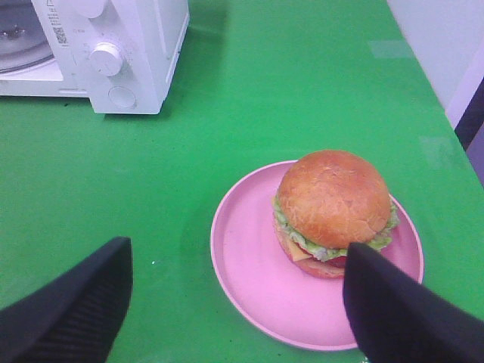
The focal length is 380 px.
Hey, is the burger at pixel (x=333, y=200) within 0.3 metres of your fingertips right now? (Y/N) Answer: Y
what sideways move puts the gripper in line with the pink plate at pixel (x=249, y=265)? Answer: right 1.1 centimetres
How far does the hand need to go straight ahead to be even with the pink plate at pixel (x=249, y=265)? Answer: 20.1 centimetres
